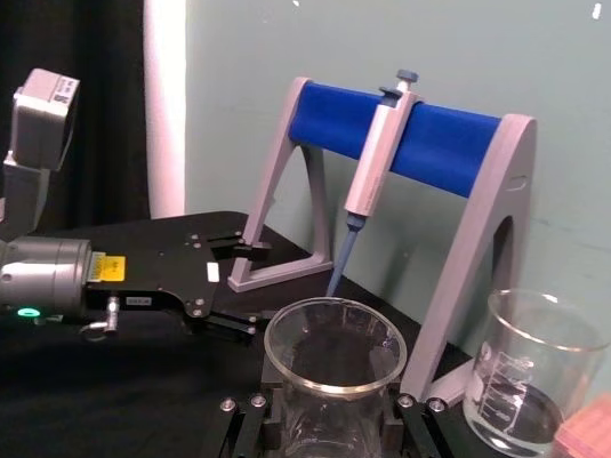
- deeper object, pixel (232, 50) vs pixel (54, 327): Pixel (232, 50)
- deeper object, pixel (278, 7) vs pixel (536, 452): Pixel (278, 7)
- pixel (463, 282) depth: 36 centimeters
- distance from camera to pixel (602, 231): 39 centimeters
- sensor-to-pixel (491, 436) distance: 39 centimeters
